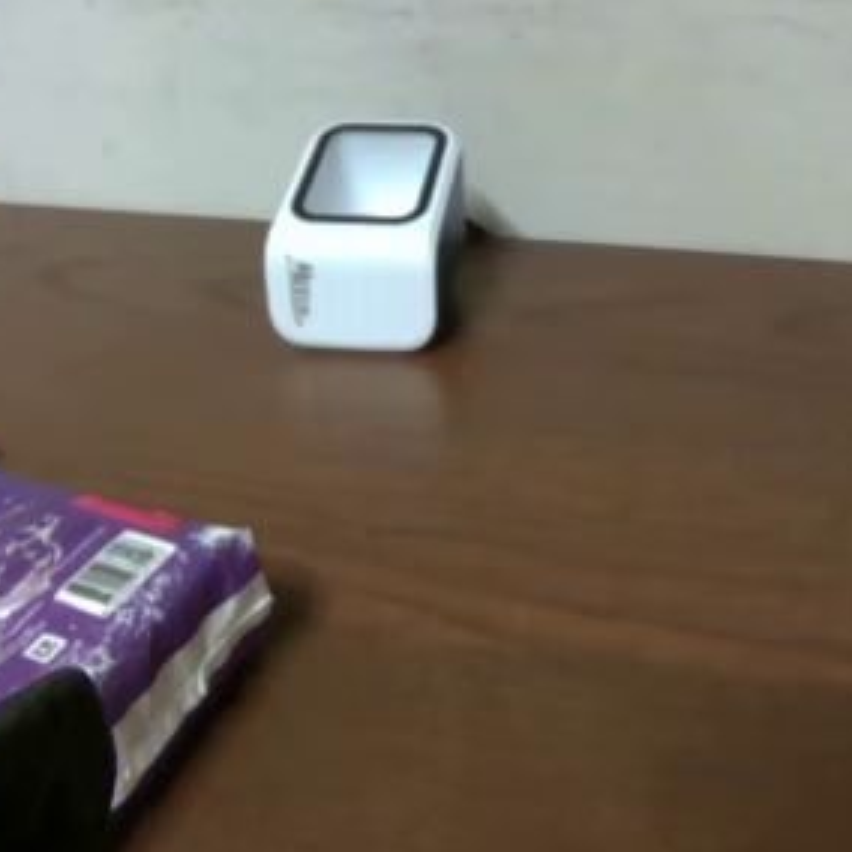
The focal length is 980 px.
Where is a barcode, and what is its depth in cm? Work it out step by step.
Location: (133, 556)
Edges: (80, 607), (150, 537)
Apparent size = sqrt((150 - 80)^2 + (607 - 537)^2) = 99 px
Physical size ≈ 2.7 cm
Distance = focal length * physical size / apparent size = 980 * 2.7 / 99 = 26.7 cm
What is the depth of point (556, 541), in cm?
37.3
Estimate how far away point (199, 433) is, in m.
0.439
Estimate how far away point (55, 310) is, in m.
0.543
